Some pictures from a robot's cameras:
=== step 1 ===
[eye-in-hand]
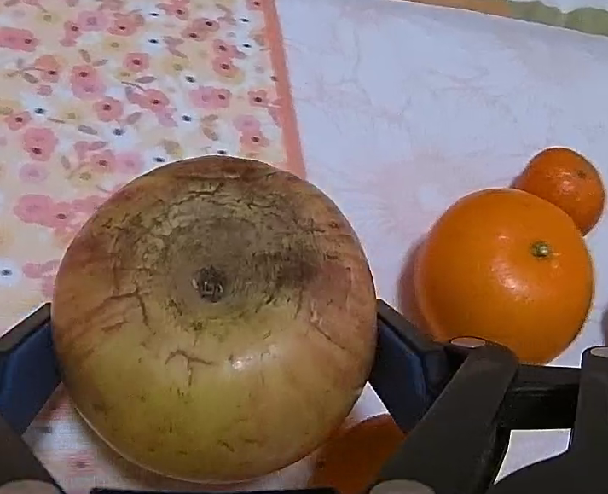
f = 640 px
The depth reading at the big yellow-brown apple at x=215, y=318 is 11 cm.
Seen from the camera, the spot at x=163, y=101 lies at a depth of 20 cm.
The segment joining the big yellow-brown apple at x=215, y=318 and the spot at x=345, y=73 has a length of 15 cm.
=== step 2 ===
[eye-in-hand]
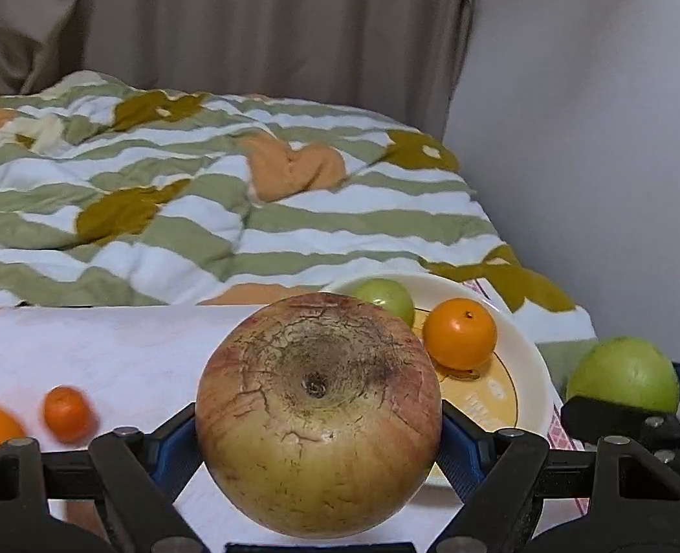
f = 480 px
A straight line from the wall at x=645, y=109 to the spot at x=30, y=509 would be 93 cm long.
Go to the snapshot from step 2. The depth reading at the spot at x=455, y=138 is 134 cm.
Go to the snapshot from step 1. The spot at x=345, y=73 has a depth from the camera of 24 cm.
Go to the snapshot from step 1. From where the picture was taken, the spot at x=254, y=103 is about 22 cm away.
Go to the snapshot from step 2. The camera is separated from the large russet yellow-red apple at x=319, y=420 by 11 cm.
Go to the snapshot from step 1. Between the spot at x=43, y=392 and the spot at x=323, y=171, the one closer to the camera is the spot at x=43, y=392.
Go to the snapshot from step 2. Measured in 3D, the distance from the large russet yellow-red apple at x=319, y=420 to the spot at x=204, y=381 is 4 cm.
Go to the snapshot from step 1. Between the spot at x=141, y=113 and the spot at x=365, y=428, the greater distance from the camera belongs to the spot at x=141, y=113.
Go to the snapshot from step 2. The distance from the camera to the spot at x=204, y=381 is 12 cm.
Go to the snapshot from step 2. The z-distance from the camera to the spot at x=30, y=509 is 6 cm.
